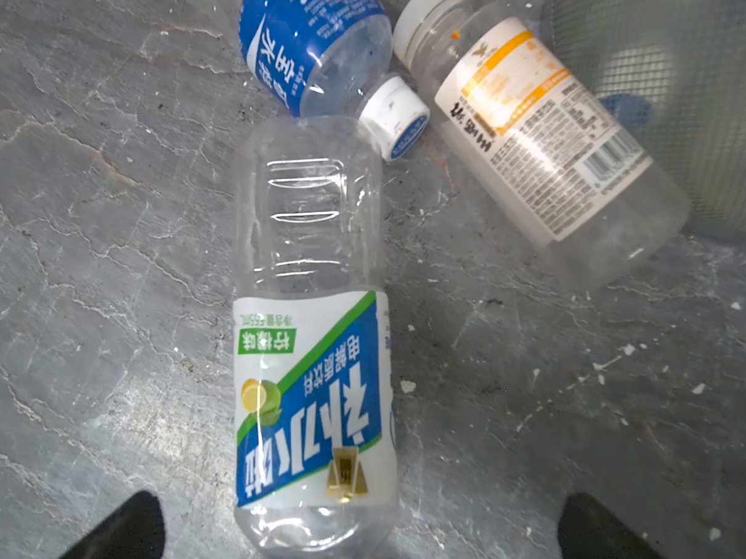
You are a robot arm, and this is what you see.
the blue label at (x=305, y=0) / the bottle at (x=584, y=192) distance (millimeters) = 138
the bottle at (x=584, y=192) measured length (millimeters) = 148
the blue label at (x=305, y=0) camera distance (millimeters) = 176
